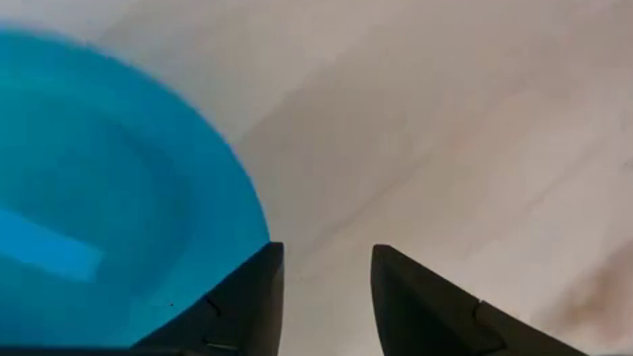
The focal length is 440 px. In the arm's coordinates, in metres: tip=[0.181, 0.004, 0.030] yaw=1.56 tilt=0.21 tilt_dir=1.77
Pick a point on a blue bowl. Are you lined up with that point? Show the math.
Blue bowl: pixel (54, 206)
Spot straight below the gripper: (289, 202)
Gap right in the image: about -0.076 m
Gap up in the image: about 0.003 m
Image right, in the arm's axes = (cos(yaw), sin(yaw)) = (cos(1.56), sin(1.56)) = (0.011, 1.000)
Image up, in the arm's axes = (-sin(yaw), cos(yaw)) = (-1.000, 0.011)
Move = gap right * image right + gap up * image up = -0.076 * (0.011, 1.000) + 0.003 * (-1.000, 0.011) = (-0.004, -0.076) m
Target = tip + move = (0.181, 0.004) + (-0.004, -0.076) = (0.177, -0.072) m
Distance to move = sqrt((-0.004)^2 + (-0.076)^2) = 0.076 m
Lined up (within 0.02 m)? 0.076 >= 0.02, so no
